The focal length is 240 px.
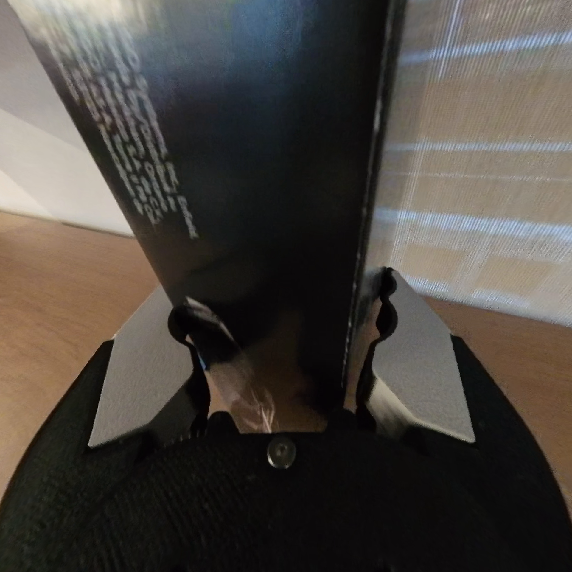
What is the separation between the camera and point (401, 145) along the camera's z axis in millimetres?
63

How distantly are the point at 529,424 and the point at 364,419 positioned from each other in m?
0.228

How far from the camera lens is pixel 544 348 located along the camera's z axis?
0.276 metres

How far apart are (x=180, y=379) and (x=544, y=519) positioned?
84 millimetres

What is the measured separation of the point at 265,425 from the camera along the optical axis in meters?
0.125

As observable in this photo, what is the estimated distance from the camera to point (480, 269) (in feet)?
1.023

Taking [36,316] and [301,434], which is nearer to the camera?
[301,434]

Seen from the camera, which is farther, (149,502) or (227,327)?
(227,327)

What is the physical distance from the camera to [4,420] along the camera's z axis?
0.834ft

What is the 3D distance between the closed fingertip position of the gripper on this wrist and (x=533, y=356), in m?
0.318

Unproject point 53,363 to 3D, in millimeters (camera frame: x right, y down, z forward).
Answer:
(-298, 99, 308)

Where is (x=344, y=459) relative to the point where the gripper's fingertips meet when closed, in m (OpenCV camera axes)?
(0.014, 0.049, -0.104)

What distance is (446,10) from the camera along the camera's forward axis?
0.657ft

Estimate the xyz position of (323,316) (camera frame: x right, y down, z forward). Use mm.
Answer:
(10, 8, 65)

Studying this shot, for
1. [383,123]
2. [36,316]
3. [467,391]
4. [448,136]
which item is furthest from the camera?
[36,316]

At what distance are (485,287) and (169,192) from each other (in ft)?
1.305

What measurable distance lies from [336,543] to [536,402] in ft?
1.024

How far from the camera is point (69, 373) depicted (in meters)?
0.294

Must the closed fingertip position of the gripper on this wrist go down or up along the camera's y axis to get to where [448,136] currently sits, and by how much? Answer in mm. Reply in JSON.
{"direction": "up", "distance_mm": 141}

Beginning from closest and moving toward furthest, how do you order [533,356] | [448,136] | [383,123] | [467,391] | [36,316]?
1. [383,123]
2. [467,391]
3. [448,136]
4. [533,356]
5. [36,316]

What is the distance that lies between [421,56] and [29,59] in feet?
2.188

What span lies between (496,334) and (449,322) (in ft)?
0.166

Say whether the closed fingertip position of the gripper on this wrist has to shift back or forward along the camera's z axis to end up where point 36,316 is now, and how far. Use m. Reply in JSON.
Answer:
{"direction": "forward", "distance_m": 0.227}

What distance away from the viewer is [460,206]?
281mm

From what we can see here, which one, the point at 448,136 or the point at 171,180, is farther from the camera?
the point at 448,136

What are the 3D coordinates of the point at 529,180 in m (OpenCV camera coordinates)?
(0.246, -0.107, 0.243)

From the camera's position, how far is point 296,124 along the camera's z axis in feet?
0.135
